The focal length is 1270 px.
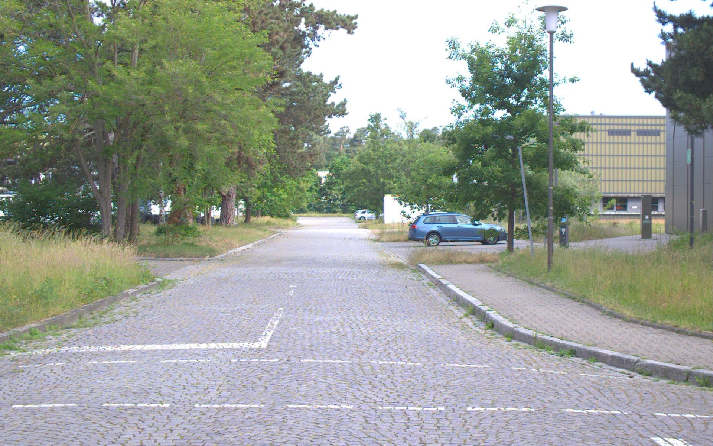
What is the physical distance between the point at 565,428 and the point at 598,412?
34.1 inches

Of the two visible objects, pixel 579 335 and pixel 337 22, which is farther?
pixel 337 22

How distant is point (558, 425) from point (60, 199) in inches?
1350

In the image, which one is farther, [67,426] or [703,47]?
[703,47]

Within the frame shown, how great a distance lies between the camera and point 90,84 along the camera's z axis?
138 ft

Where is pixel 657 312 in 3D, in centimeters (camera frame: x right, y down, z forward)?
(415, 128, 1741)

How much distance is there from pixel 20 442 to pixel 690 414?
17.3ft

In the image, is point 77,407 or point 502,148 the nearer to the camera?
point 77,407

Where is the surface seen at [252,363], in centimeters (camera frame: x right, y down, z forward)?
(-101, 144, 1268)

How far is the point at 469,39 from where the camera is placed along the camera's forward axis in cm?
3697

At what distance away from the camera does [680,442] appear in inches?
344

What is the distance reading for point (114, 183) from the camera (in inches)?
1650

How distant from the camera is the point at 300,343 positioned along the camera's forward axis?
14.6 meters

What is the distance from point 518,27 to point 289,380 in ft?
92.0

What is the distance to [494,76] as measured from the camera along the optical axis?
1445 inches

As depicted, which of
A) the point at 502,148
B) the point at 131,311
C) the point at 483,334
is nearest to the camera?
the point at 483,334

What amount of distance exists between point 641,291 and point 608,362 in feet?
18.3

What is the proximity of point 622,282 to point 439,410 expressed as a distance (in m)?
11.3

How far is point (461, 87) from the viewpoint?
3807cm

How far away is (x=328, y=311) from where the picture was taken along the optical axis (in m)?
19.1

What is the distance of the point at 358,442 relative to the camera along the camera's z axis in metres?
8.47

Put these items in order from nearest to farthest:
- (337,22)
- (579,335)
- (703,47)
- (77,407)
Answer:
(77,407)
(579,335)
(703,47)
(337,22)

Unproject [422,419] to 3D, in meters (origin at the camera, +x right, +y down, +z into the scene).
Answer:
(0.51, 1.48, 9.46)
